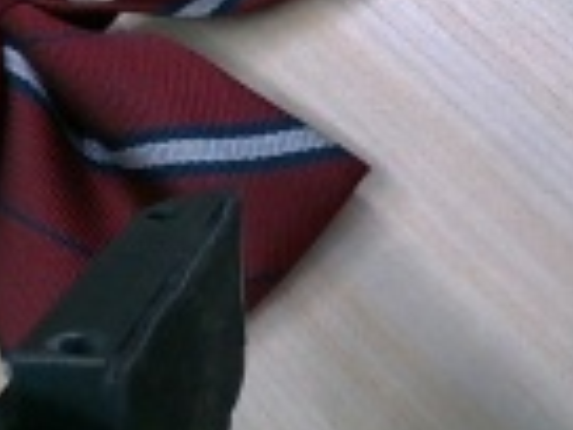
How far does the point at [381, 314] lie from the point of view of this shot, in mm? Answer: The point at [381, 314] sits about 131mm away.
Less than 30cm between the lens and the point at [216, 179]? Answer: Yes.
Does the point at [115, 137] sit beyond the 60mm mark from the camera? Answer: Yes.
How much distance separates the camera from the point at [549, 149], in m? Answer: Looks like 0.132m.
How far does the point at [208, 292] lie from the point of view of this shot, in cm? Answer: 8.4cm from the camera.
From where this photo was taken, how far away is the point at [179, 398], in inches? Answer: It's roughly 3.1in from the lens.
